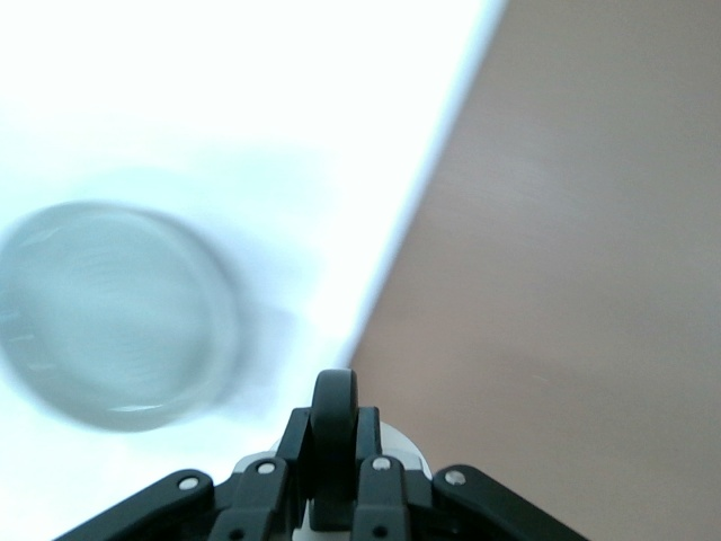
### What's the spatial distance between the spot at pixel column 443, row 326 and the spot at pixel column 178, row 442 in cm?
24.1

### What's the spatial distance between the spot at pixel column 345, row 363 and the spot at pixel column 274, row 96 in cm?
20.2

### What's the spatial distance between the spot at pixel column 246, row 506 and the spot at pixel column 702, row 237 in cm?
35.6

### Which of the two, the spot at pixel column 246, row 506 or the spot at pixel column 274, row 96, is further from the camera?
spot at pixel column 274, row 96

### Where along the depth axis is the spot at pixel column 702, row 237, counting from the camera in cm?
31.3

